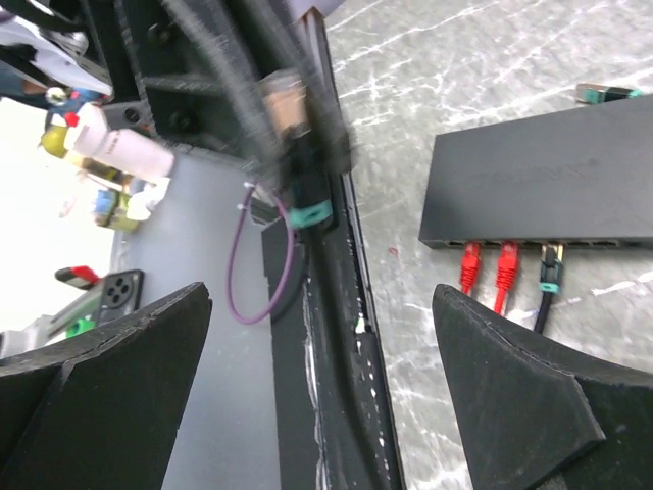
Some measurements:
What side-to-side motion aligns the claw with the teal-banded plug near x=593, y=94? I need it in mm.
198 mm to the right
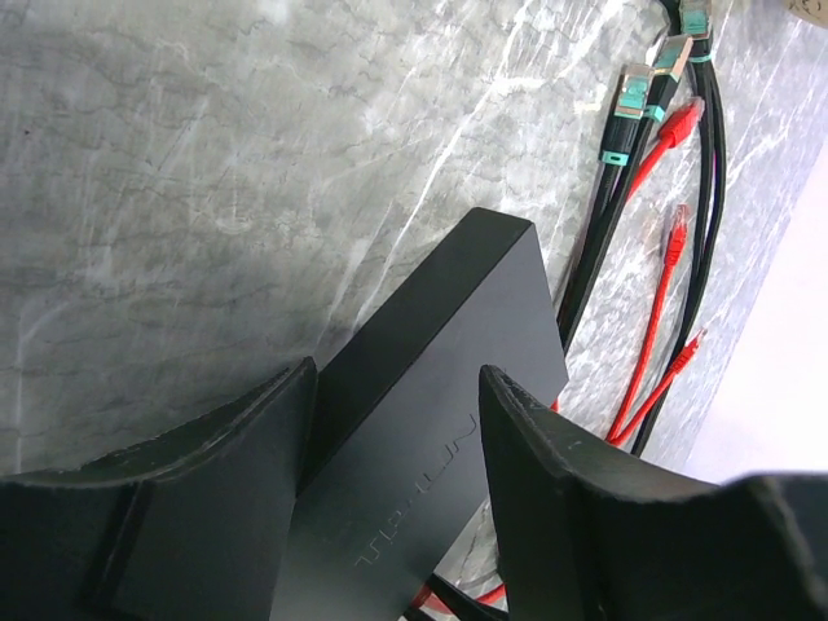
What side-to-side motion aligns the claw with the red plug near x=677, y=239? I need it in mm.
180 mm to the right
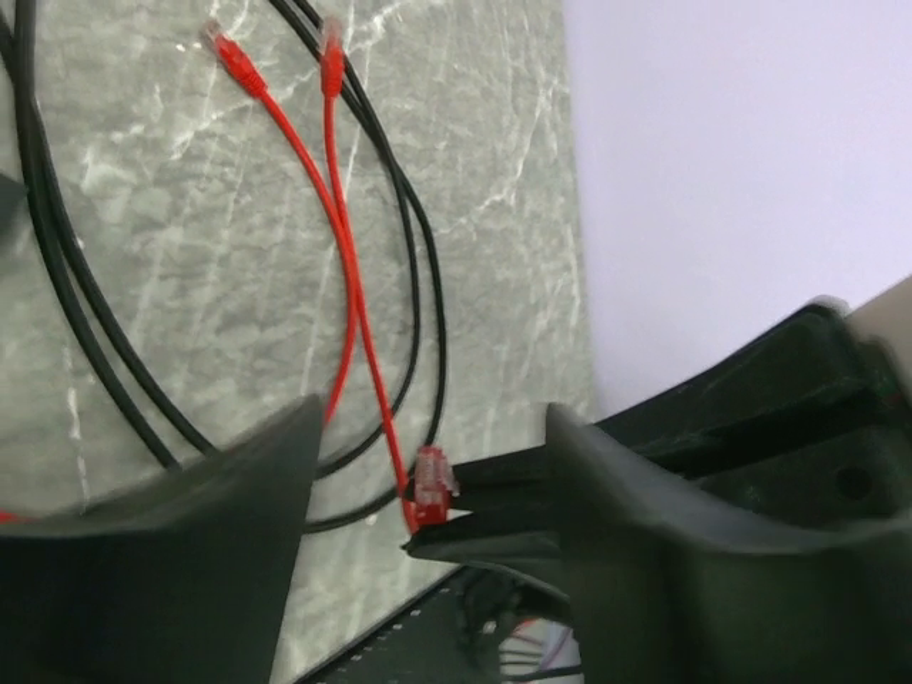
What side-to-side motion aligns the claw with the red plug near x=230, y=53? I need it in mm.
123 mm to the left
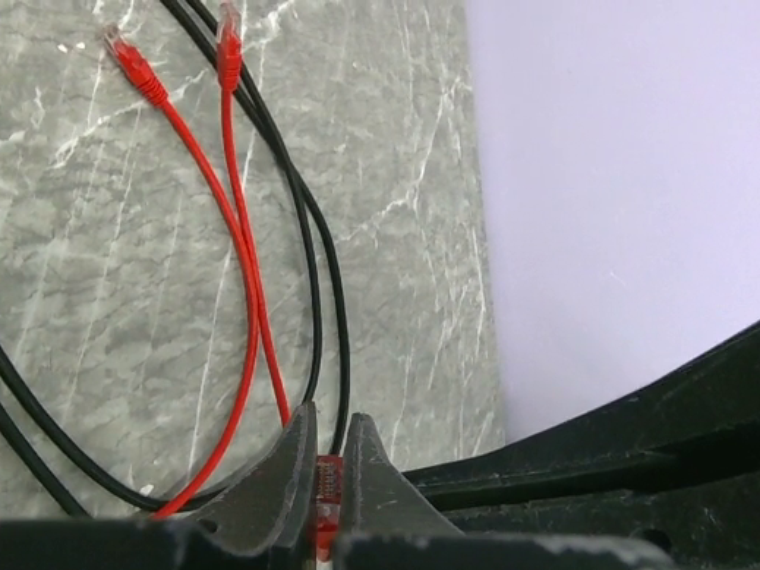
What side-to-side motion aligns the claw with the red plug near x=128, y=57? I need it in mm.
122 mm to the left
